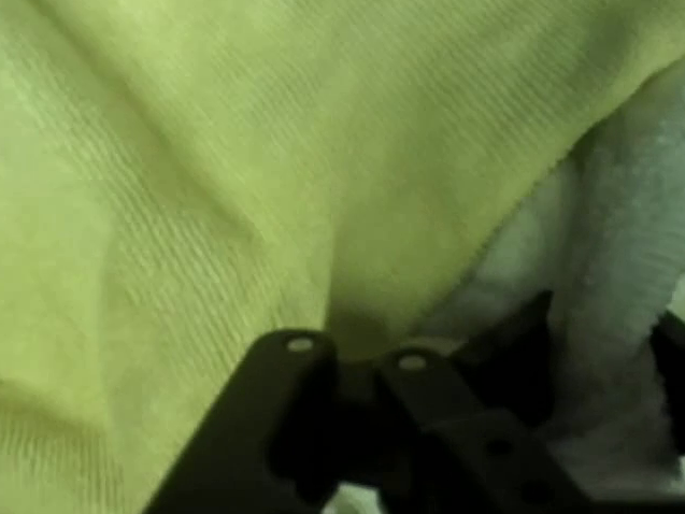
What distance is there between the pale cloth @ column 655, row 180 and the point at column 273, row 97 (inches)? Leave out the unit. 3.7
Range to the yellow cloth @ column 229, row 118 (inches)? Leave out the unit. 7.8
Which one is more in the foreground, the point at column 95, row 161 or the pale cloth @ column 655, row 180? pale cloth @ column 655, row 180
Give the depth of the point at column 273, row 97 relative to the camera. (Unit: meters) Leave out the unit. 0.190
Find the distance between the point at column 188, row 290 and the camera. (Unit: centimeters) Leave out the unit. 18.4
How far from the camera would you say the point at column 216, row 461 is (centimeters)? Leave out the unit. 10.2
